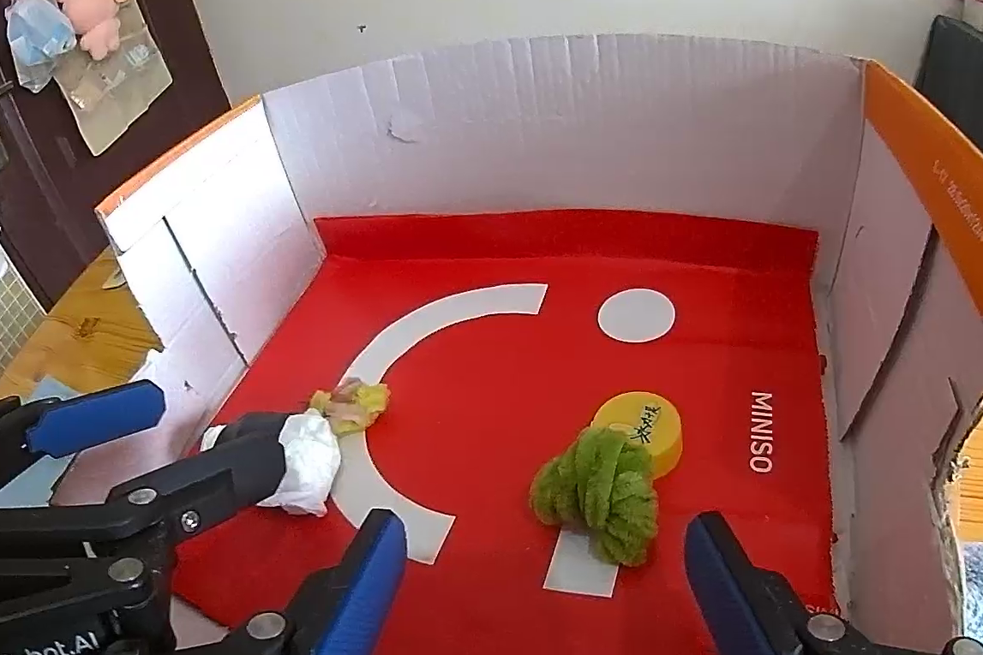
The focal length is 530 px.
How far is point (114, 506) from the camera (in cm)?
8.2
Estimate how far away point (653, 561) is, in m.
0.15
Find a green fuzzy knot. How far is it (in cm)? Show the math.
Pixel: (598, 494)
Endpoints: (553, 456), (658, 520)
Apparent size = sqrt((658 - 553)^2 + (520 - 456)^2) = 123 px
Actual size ≈ 3.5 cm
Distance from the camera = focal length * actual size / apparent size = 530 * 3.5 / 123 = 15.1 cm
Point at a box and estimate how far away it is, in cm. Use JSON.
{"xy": [590, 122], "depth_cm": 20.0}
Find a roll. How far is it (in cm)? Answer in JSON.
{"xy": [307, 468], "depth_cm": 16.4}
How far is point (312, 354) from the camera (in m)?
0.24
